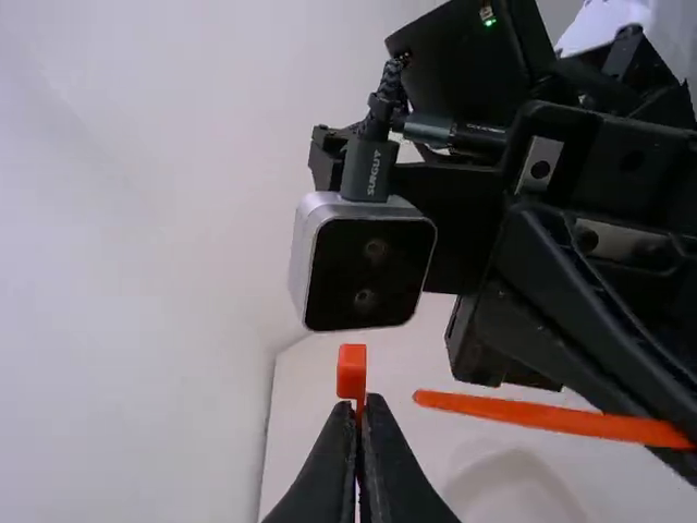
pixel (503, 309) depth from viewpoint	128 mm
pixel (511, 169) camera range	143 mm
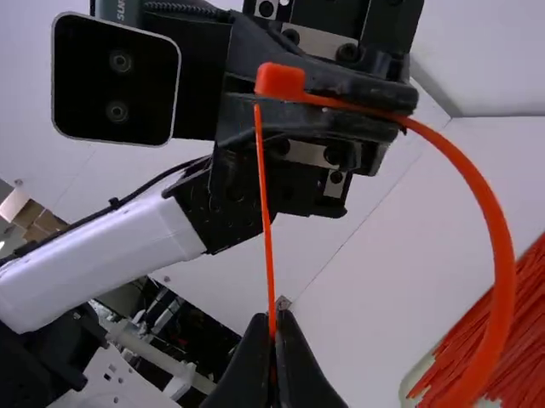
pixel (459, 263) depth from viewpoint	523 mm
pixel (398, 46) camera range	127 mm
